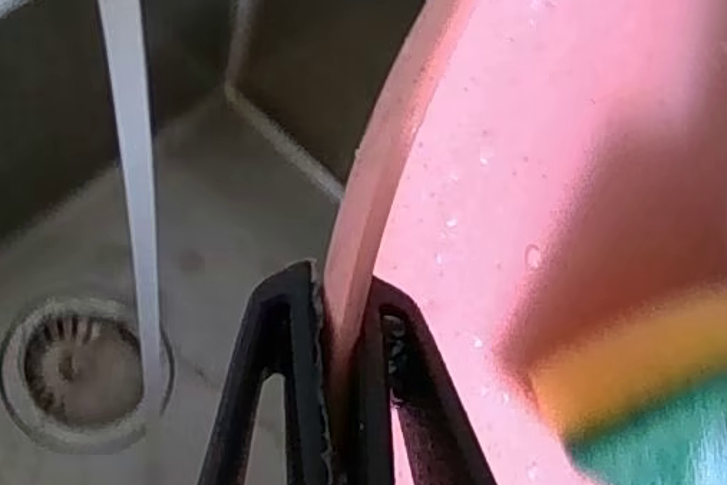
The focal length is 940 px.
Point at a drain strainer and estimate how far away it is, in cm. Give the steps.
Location: (72, 380)
Edge pixels: (86, 297), (86, 451)
Size in pixels = 451 - 297 = 154 px
Actual size ~ 10.9 cm
Depth = focal length * actual size / size in pixels = 940 * 10.9 / 154 = 66.5 cm
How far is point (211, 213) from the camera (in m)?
0.71
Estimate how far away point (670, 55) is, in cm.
18.6
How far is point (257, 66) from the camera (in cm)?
71.0
